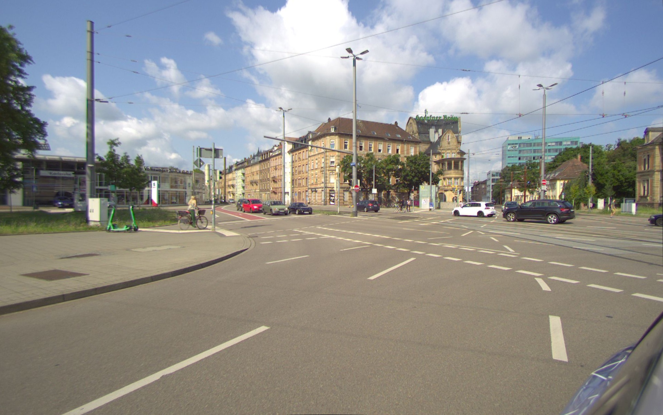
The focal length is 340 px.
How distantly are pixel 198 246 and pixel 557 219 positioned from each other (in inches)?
932

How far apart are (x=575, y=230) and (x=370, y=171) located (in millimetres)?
49044

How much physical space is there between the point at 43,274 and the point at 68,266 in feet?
3.17

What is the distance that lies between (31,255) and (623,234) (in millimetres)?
22707

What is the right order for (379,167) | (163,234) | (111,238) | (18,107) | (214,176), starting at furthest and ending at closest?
(379,167)
(18,107)
(214,176)
(163,234)
(111,238)

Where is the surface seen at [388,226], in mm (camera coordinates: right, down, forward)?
(3537, 1256, 19624)

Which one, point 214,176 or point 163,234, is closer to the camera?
point 163,234

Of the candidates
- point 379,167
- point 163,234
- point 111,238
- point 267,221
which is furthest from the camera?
point 379,167

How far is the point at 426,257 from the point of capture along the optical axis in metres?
9.09

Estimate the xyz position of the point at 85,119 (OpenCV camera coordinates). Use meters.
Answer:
(-12.43, -4.14, 17.64)

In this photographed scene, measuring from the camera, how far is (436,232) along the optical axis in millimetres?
16214

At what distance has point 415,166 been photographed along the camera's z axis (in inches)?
2785

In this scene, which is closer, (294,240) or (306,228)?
(294,240)

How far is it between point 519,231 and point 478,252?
8831 millimetres

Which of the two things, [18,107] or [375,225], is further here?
[18,107]

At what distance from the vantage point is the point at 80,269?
7.41 metres

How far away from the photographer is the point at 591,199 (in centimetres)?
7083

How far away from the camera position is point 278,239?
553 inches

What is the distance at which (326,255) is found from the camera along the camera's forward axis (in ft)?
31.4

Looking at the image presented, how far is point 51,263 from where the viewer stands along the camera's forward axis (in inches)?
321

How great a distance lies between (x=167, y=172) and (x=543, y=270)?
71.0m

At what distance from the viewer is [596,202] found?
232 feet

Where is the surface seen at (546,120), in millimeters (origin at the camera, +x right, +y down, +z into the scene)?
(24540, -8986, 38401)
